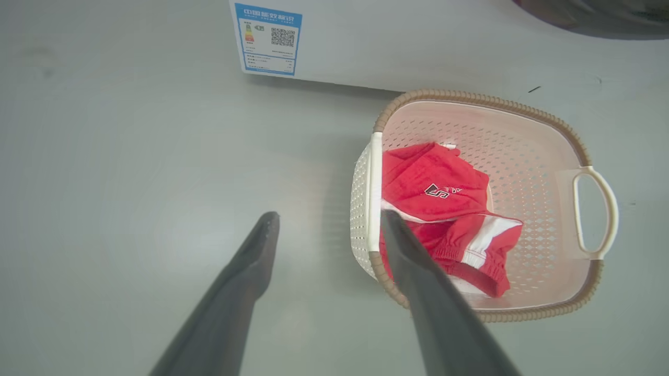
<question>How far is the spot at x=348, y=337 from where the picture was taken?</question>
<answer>0.357 m</answer>
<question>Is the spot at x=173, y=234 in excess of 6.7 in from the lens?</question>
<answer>Yes</answer>
